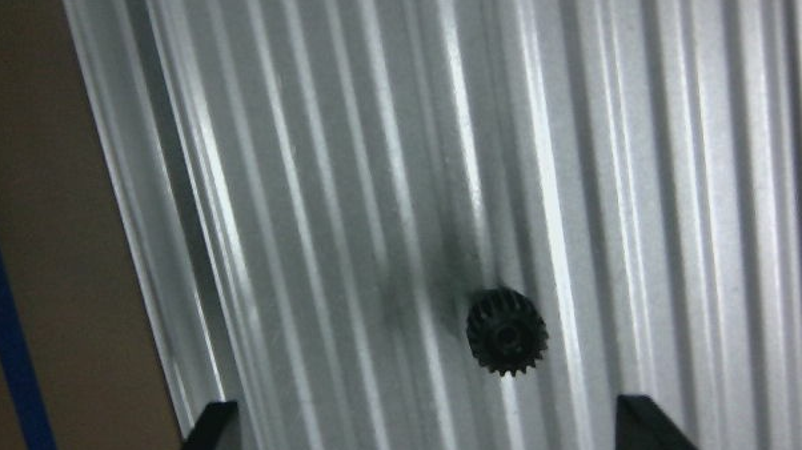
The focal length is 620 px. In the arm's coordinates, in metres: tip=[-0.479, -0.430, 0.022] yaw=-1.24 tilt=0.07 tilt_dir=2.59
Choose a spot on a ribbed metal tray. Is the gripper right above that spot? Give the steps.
Ribbed metal tray: at (385, 95)
Going straight down, the gripper lands at: (424, 376)
Offset right in the image ≈ -0.010 m
Offset up in the image ≈ 0.083 m
Image right, in the arm's axes = (cos(yaw), sin(yaw)) = (cos(-1.24), sin(-1.24)) = (0.325, -0.946)
Image up, in the arm's axes = (-sin(yaw), cos(yaw)) = (0.946, 0.325)
Move = offset right * image right + offset up * image up = -0.010 * (0.325, -0.946) + 0.083 * (0.946, 0.325) = (0.075, 0.036) m
New position = tip + move = (-0.479, -0.430) + (0.075, 0.036) = (-0.404, -0.394) m
Distance to move = sqrt(0.075^2 + 0.036^2) = 0.083 m
Lined up (within 0.02 m)? 0.083 >= 0.02, so no
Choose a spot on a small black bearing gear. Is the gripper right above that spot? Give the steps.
Small black bearing gear: at (506, 332)
Going straight down, the gripper lands at: (424, 376)
Offset right in the image ≈ 0.023 m
Offset up in the image ≈ 0.018 m
Image right, in the arm's axes = (cos(yaw), sin(yaw)) = (cos(-1.24), sin(-1.24)) = (0.325, -0.946)
Image up, in the arm's axes = (-sin(yaw), cos(yaw)) = (0.946, 0.325)
Move = offset right * image right + offset up * image up = 0.023 * (0.325, -0.946) + 0.018 * (0.946, 0.325) = (0.025, -0.016) m
New position = tip + move = (-0.479, -0.430) + (0.025, -0.016) = (-0.454, -0.446) m
Distance to move = sqrt(0.025^2 + (-0.016)^2) = 0.030 m
Lined up (within 0.02 m)? 0.030 >= 0.02, so no
